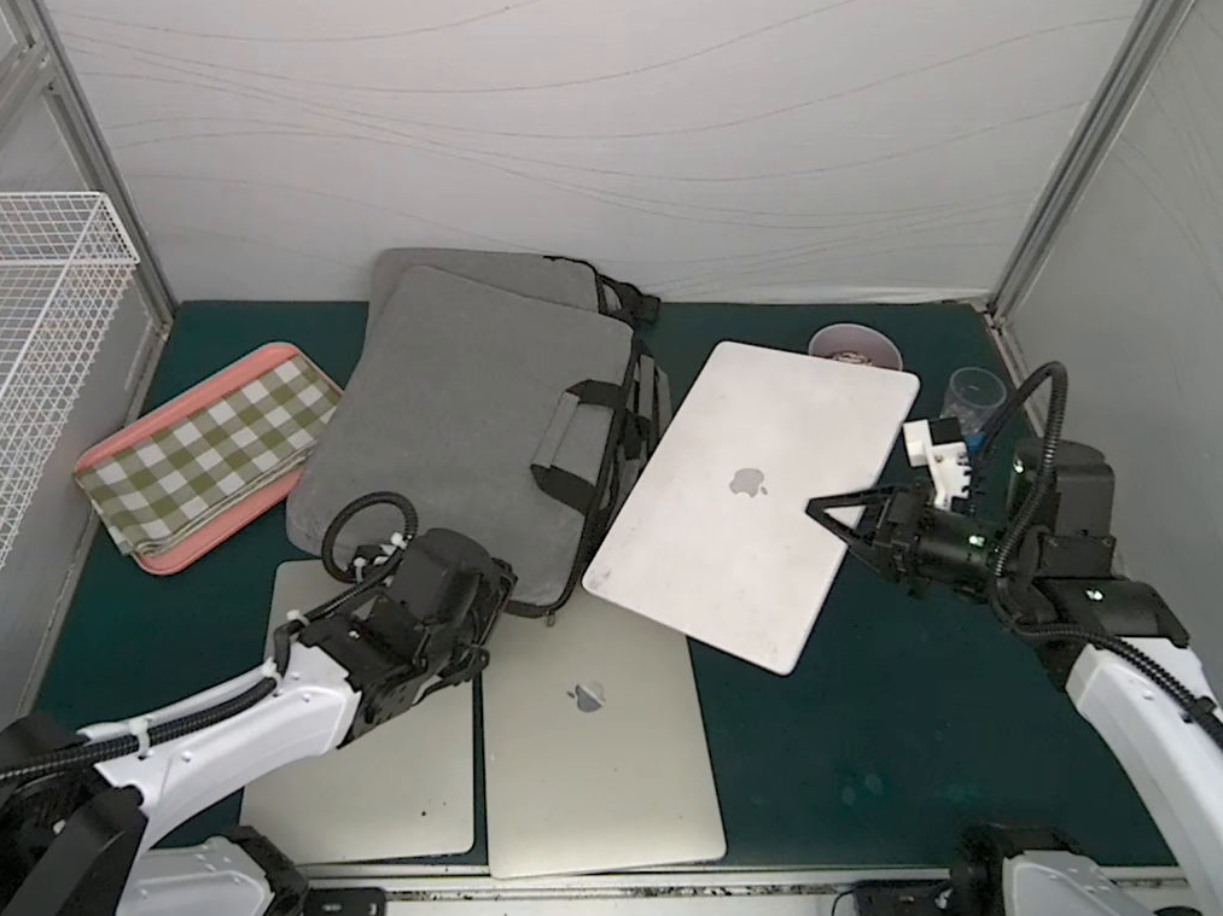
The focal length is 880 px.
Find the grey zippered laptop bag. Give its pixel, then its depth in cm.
(577, 281), 116.0 cm
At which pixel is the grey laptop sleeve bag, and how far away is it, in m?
(525, 424), 0.981 m
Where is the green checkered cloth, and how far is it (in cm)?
(159, 486), 104.2 cm
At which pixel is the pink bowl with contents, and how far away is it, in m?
(866, 344), 1.143 m
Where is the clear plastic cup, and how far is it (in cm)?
(966, 395), 106.8 cm
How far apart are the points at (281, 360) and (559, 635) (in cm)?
52.9
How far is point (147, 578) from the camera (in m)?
0.973
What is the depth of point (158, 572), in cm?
96.6
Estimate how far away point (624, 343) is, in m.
1.084
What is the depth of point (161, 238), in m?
1.164
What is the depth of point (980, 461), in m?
0.737
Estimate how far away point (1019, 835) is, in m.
0.678
